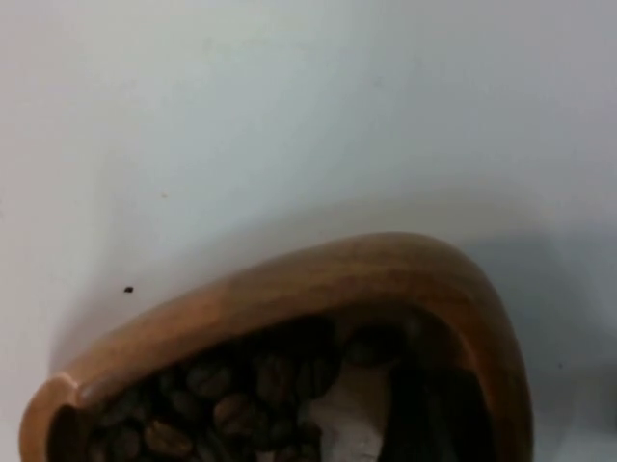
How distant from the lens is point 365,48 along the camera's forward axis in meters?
0.113

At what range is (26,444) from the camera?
109 millimetres

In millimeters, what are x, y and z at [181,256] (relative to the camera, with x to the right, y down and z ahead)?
(-26, 2, 121)

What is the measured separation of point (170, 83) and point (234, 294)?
0.046 m

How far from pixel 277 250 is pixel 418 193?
0.101 ft

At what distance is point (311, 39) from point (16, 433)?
0.343 feet

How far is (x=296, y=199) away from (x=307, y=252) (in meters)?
0.011

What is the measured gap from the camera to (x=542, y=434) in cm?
12.3

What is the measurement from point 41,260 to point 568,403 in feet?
0.368

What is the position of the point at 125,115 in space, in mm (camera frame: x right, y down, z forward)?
(-36, -26, 117)

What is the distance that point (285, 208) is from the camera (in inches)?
4.66

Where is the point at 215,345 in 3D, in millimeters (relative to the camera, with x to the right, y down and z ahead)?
(-16, 17, 101)

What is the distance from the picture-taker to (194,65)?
0.115 meters

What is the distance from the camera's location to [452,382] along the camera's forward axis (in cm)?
10.5

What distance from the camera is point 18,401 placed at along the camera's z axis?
0.421ft

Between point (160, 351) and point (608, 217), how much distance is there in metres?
0.088

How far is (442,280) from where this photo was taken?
0.099 m

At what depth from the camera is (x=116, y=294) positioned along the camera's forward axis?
12.3 cm
